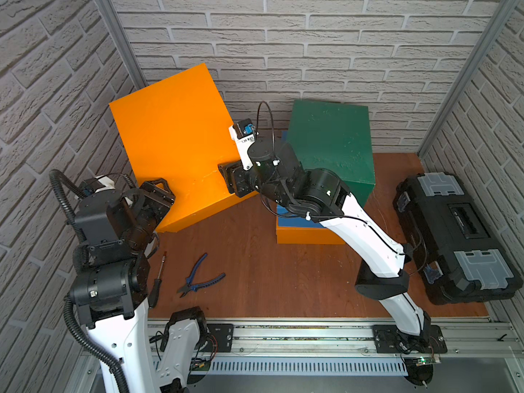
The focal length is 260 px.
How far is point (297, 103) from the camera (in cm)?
88.9
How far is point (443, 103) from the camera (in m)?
1.065
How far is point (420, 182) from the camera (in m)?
0.901
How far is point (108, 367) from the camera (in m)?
0.331
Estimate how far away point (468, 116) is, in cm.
96.2
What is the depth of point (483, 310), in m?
0.824
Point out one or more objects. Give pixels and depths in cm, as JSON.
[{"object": "black plastic toolbox", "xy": [455, 254], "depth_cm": 73.9}, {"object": "blue handled pliers", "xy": [187, 286], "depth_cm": 83.7}]
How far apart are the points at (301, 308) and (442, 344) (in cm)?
41.0
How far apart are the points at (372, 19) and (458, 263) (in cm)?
77.4
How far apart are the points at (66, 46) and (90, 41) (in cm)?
10.1
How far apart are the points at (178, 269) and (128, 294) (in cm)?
57.2
